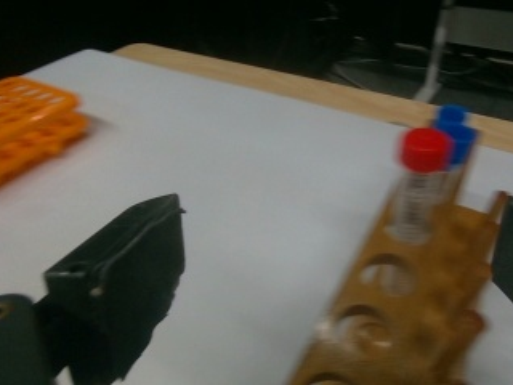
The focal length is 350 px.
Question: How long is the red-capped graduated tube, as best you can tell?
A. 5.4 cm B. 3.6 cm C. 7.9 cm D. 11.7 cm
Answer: A. 5.4 cm

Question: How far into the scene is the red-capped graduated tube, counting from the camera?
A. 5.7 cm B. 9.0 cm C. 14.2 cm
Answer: C. 14.2 cm

